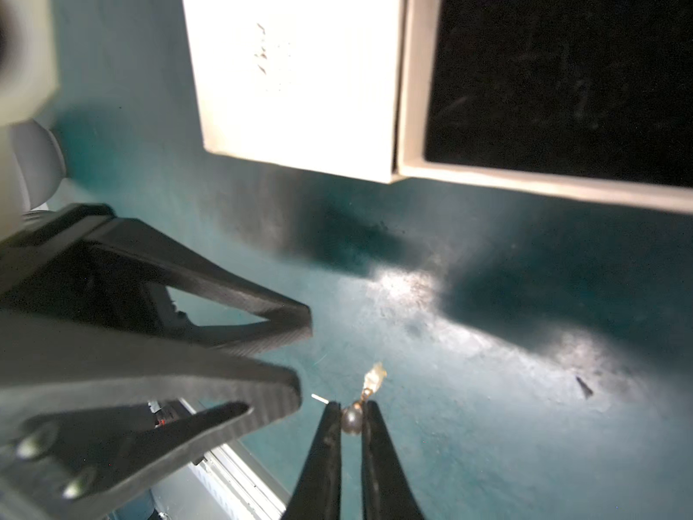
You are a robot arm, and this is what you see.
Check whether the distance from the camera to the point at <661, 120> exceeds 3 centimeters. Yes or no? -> Yes
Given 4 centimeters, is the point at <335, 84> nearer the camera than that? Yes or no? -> No
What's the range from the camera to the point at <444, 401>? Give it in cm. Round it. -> 13 centimeters
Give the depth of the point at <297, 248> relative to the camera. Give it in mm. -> 153 millimeters
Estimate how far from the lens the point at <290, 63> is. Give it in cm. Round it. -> 8 centimeters
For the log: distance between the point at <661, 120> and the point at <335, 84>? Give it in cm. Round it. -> 7 centimeters
